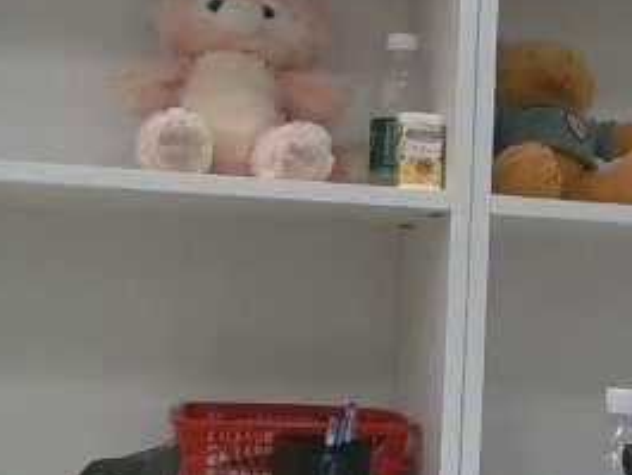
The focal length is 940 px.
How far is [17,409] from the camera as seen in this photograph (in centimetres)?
105.7

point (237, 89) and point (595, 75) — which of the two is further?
point (595, 75)

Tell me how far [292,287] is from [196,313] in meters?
0.114

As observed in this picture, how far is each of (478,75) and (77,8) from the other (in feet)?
1.590

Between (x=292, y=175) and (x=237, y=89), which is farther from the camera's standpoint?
(x=237, y=89)

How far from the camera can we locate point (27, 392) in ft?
3.475

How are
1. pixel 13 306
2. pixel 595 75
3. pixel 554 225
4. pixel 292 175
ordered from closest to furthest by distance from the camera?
pixel 292 175
pixel 554 225
pixel 13 306
pixel 595 75

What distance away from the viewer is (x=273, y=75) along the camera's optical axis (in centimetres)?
100.9

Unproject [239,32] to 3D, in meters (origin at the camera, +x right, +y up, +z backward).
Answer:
(-0.079, 0.215, -0.990)

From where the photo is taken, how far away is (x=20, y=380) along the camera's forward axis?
105.9 centimetres

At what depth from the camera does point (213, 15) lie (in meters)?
0.992

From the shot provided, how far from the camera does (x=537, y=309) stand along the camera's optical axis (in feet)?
3.715

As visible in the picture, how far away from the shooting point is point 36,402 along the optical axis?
1.059 m

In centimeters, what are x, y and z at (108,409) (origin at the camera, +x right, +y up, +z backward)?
(-23.3, -19.4, -106.7)

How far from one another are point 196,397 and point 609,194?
51.0 cm

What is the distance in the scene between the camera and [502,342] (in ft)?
3.693

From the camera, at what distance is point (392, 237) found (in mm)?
1115

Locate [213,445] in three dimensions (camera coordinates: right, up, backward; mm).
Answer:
(-97, -199, -902)

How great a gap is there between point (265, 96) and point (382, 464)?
0.394 meters

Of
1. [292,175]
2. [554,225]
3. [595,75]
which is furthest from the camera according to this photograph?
[595,75]

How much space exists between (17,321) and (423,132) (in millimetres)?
502

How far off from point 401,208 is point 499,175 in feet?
0.346

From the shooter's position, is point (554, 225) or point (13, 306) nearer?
point (554, 225)
